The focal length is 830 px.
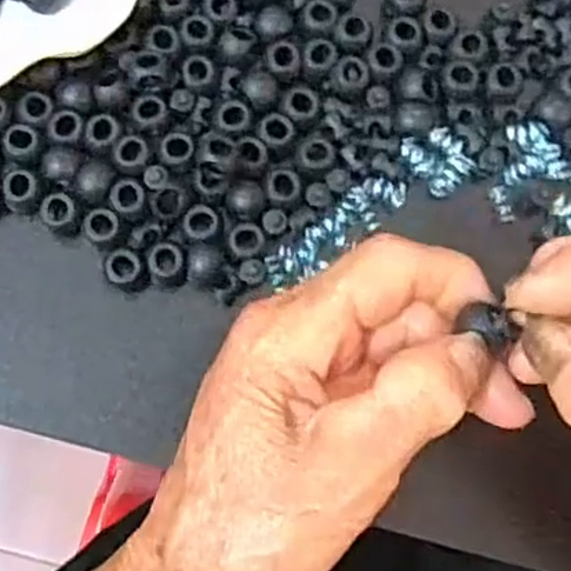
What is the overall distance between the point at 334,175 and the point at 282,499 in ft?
0.40

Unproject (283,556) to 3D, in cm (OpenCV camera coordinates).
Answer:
(-0.1, 6.8, 21.7)

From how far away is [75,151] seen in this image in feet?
0.93

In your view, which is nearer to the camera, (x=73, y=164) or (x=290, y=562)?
(x=290, y=562)

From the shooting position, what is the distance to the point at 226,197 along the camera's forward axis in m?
0.28

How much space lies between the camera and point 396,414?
21.7 cm

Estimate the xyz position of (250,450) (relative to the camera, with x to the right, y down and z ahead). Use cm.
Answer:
(-1.0, 4.2, 21.8)

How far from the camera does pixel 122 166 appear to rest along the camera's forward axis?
0.928ft

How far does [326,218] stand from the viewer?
0.945ft

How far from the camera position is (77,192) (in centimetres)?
28.0

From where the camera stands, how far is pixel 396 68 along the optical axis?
296 millimetres

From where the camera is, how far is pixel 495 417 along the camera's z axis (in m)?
0.25

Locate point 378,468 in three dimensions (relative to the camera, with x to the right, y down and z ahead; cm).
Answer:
(2.3, 4.5, 21.4)

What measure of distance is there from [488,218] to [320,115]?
2.84 inches

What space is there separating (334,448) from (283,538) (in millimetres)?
26

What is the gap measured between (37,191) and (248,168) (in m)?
0.07

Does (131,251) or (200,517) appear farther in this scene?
(131,251)

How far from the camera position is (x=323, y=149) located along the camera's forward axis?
291 millimetres

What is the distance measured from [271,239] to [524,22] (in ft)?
0.42

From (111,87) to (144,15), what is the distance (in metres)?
0.03

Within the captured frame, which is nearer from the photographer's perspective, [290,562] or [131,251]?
[290,562]
